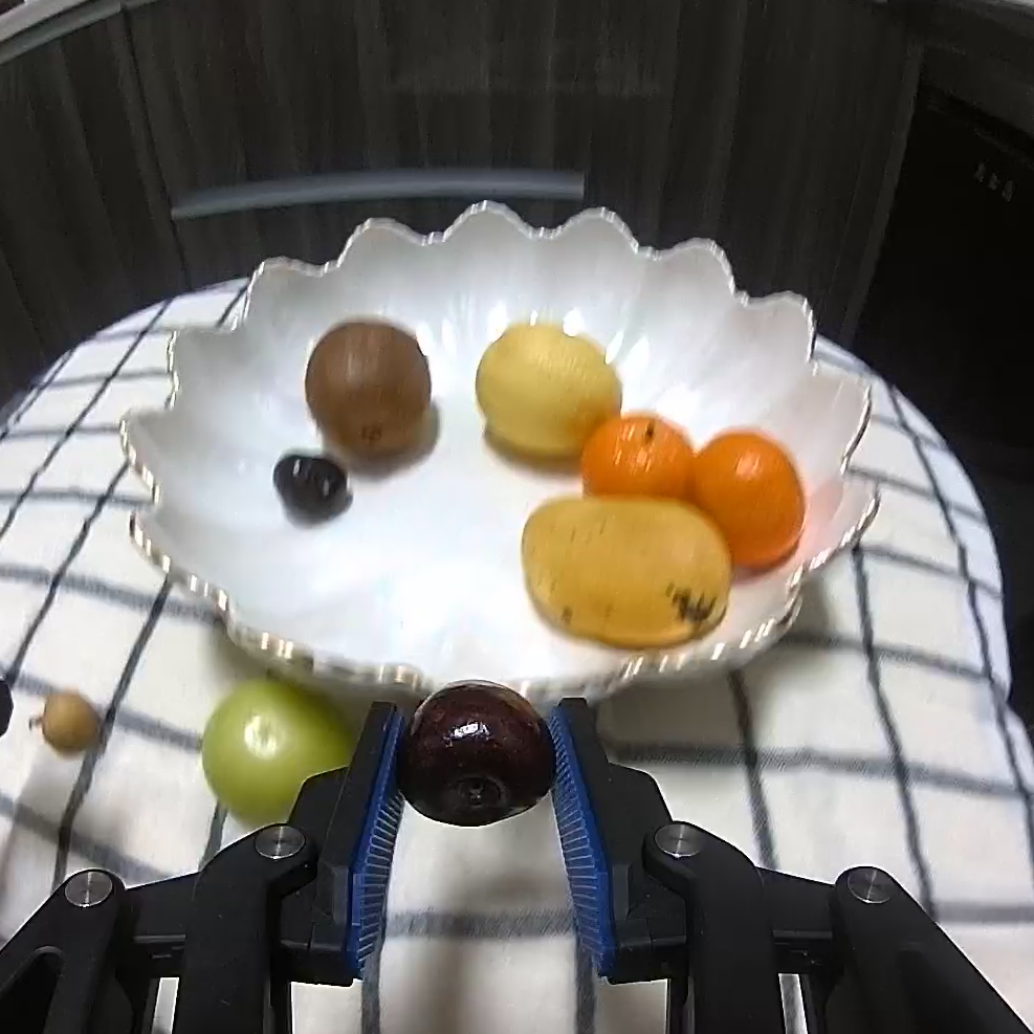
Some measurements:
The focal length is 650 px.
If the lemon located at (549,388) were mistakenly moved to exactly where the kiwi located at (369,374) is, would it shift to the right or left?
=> left
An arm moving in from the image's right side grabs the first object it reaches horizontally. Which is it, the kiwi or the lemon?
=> the lemon
